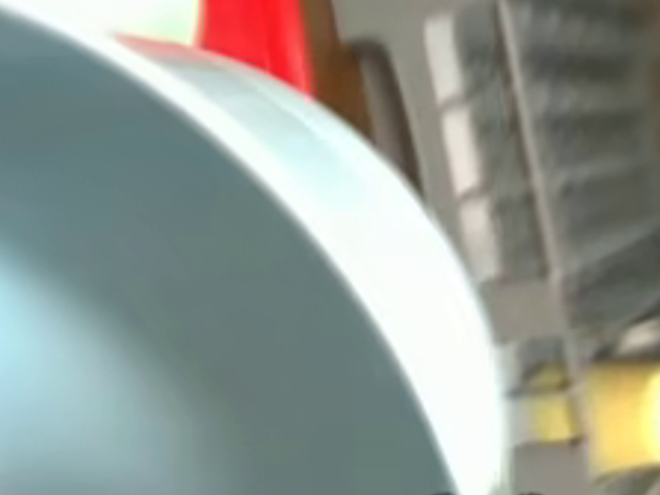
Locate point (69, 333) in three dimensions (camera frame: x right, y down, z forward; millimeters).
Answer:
(-36, 12, 145)

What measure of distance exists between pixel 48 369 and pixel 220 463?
2.8 centimetres

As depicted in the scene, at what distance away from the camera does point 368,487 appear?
13.7 cm

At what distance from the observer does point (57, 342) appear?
14.5 centimetres

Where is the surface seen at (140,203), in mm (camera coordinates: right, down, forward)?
(-24, -6, 132)

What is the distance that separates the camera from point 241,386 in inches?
5.63

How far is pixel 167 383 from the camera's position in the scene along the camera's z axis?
0.147 metres

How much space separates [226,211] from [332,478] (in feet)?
0.138

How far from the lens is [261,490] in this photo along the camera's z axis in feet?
0.481

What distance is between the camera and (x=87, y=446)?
151 millimetres

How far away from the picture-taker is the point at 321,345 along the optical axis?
133mm

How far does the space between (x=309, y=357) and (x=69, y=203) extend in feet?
0.123

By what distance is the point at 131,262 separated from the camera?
138 millimetres

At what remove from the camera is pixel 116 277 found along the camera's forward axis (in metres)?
0.140

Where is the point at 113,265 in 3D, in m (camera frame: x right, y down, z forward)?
(-0.029, 0.002, 0.139)
